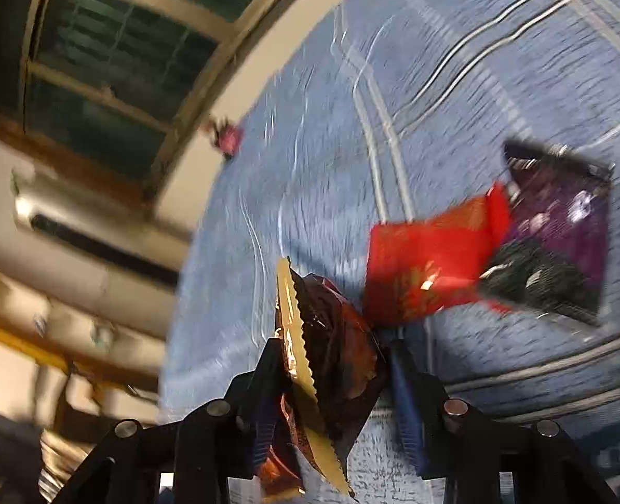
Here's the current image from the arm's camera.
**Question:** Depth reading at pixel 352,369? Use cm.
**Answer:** 10.3

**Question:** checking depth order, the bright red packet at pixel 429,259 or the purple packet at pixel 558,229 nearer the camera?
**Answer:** purple packet

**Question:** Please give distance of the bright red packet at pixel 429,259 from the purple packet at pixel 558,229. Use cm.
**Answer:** 5.2

